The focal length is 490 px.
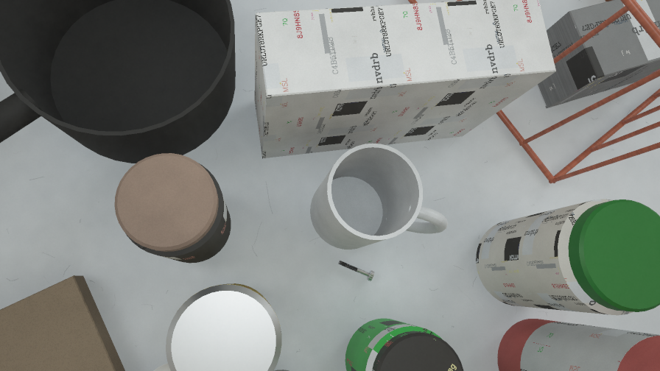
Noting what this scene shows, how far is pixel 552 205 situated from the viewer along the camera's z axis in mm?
488

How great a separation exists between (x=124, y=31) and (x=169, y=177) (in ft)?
0.742

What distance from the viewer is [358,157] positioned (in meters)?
0.385

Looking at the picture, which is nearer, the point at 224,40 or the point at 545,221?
the point at 545,221

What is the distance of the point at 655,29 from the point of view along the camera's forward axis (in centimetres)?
31.0

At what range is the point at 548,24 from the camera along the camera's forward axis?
52.9 cm

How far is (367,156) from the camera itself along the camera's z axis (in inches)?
15.07

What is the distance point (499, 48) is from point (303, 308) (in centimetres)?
26.5

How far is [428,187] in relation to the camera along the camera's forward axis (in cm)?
47.2

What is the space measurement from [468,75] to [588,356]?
0.694ft

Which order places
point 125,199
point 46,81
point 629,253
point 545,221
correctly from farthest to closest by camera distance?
1. point 46,81
2. point 545,221
3. point 629,253
4. point 125,199

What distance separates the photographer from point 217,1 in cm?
40.6

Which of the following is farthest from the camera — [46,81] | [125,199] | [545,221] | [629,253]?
[46,81]

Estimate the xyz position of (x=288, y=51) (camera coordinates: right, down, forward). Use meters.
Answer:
(-0.026, -0.085, 0.307)

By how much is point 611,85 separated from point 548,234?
0.778ft

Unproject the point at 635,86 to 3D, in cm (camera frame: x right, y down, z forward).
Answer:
(21.7, -7.0, 34.6)

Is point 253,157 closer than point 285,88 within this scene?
No

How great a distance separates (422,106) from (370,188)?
0.376 feet

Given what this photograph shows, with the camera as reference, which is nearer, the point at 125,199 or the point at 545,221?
the point at 125,199

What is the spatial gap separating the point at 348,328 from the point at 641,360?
0.223 m

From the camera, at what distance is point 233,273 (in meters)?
0.428

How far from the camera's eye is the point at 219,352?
31.1cm

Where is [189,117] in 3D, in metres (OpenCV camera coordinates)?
(-0.105, -0.051, 0.364)
